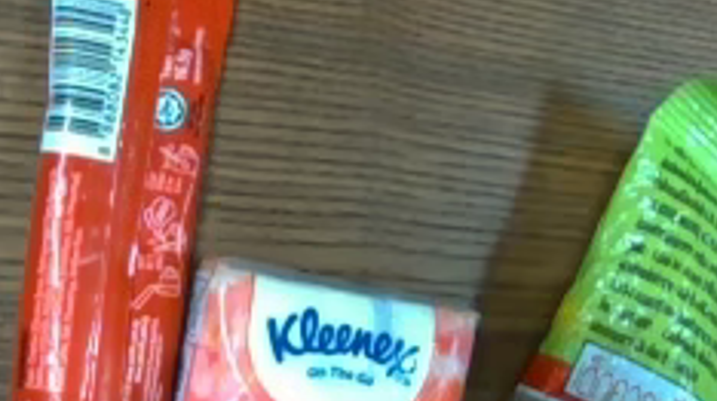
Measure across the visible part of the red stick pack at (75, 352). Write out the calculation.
Physical size ≈ 2.8 cm
Opposite edges: (17, 345), (172, 364)
Size in the image = √((172 - 17)² + (364 - 345)²) = 156 px
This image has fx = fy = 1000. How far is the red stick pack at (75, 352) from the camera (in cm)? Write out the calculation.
Distance from the camera = focal length · physical size / size in the image = 1000 · 2.8 / 156 = 17.9 cm
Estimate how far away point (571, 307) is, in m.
0.215
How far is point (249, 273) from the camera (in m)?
0.178
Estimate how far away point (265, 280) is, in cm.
17.8
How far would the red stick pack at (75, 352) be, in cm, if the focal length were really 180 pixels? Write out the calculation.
Distance from the camera = focal length · physical size / size in the image = 180 · 2.8 / 156 = 3.2 cm
